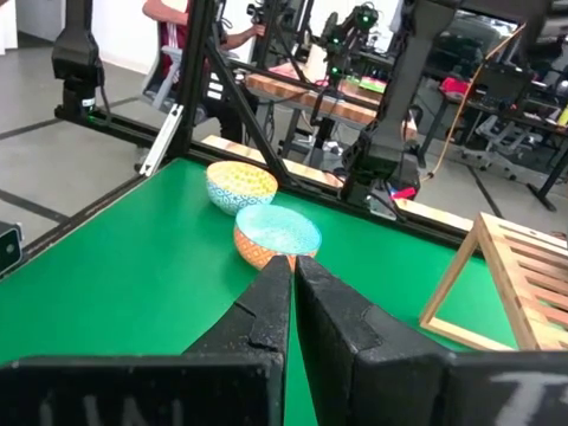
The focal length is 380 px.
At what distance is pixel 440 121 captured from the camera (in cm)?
458.0

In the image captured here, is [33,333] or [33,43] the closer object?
[33,333]

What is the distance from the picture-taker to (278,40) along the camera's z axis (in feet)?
6.45

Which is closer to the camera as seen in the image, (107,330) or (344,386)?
(344,386)

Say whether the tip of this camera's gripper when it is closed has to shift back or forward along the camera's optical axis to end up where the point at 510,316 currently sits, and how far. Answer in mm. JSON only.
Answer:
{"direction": "forward", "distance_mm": 200}

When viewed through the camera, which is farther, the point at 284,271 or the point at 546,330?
the point at 546,330

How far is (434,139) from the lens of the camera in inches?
183.71

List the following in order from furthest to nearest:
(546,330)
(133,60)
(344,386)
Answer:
(133,60), (546,330), (344,386)

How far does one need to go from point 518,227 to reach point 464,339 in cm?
16.4

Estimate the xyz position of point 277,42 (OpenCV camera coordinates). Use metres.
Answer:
(-0.036, -0.873, 1.981)

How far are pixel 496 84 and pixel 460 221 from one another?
12.667 feet

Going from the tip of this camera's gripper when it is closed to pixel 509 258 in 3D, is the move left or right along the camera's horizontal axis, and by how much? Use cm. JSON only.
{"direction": "right", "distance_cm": 20.3}

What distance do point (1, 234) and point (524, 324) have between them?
46.7 centimetres

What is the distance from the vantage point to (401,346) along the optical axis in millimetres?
63

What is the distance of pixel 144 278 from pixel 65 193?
1942 millimetres

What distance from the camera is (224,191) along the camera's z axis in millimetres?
591

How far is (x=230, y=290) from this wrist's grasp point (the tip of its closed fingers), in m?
0.38

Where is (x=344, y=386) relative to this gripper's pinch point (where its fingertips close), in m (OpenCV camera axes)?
(0.006, 0.011, -0.041)

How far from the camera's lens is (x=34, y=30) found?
470.6 centimetres

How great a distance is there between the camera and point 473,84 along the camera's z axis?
4.07 meters

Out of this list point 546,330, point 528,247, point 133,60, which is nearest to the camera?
point 546,330

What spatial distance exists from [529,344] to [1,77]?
173.45 inches

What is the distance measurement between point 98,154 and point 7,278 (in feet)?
8.07

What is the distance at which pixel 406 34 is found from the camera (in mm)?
629

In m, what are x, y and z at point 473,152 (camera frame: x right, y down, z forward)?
(2.211, -0.712, 4.642)

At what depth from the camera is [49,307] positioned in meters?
0.37

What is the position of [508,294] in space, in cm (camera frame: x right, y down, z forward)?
(18.3, 6.6, 32.6)
